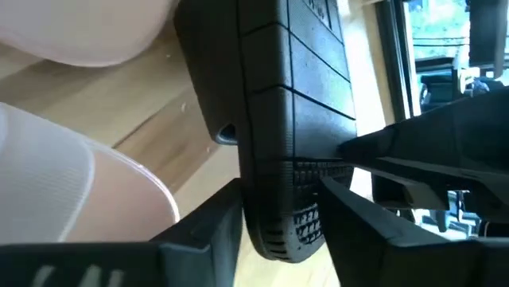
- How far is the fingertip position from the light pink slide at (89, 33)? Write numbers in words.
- four inches
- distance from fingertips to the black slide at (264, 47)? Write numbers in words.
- two inches
